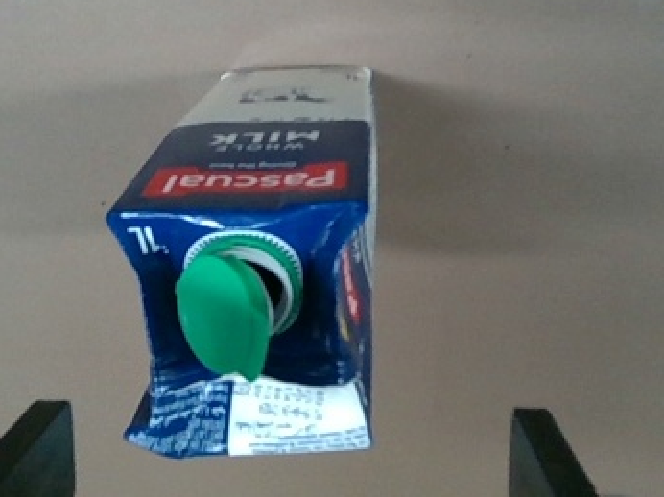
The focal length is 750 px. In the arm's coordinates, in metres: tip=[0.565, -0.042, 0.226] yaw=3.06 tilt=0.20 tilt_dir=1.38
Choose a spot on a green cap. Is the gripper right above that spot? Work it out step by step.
Green cap: pixel (229, 311)
Going straight down, the gripper lands at: (302, 375)
Offset right in the image ≈ -0.017 m
Offset up in the image ≈ 0.023 m
Image right, in the arm's axes = (cos(yaw), sin(yaw)) = (cos(3.06), sin(3.06)) = (-0.997, 0.082)
Image up, in the arm's axes = (-sin(yaw), cos(yaw)) = (-0.082, -0.997)
Move = offset right × image right + offset up × image up = -0.017 × (-0.997, 0.082) + 0.023 × (-0.082, -0.997) = (0.015, -0.024) m
Goal = tip + move = (0.565, -0.042) + (0.015, -0.024) = (0.580, -0.066) m
Length of the move = √(0.015² + (-0.024)²) = 0.028 m
Lined up (within 0.02 m)? 0.028 ≥ 0.02, so no
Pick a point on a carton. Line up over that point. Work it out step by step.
Carton: pixel (242, 225)
Going straight down, the gripper lands at: (302, 375)
Offset right in the image ≈ -0.015 m
Offset up in the image ≈ 0.039 m
Image right, in the arm's axes = (cos(yaw), sin(yaw)) = (cos(3.06), sin(3.06)) = (-0.997, 0.082)
Image up, in the arm's axes = (-sin(yaw), cos(yaw)) = (-0.082, -0.997)
Move = offset right × image right + offset up × image up = -0.015 × (-0.997, 0.082) + 0.039 × (-0.082, -0.997) = (0.012, -0.040) m
Goal = tip + move = (0.565, -0.042) + (0.012, -0.040) = (0.577, -0.082) m
Length of the move = √(0.012² + (-0.040)²) = 0.042 m
Already lined up (within 0.02 m)? 0.042 ≥ 0.02, so no
